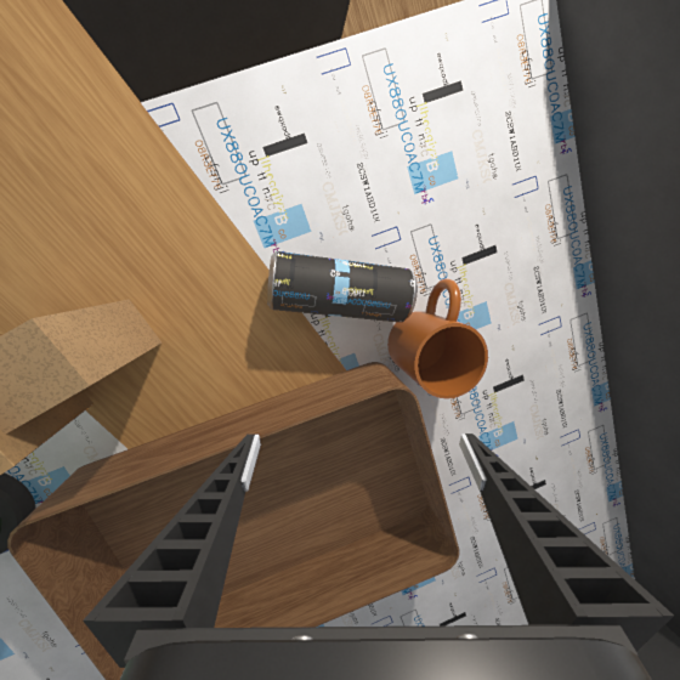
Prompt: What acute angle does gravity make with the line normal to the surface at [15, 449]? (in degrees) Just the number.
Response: 76

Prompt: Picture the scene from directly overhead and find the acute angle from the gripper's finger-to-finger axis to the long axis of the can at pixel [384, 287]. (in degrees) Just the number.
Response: 7

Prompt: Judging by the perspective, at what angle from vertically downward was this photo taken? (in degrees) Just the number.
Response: 15

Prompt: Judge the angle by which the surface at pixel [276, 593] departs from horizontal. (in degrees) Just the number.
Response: 90

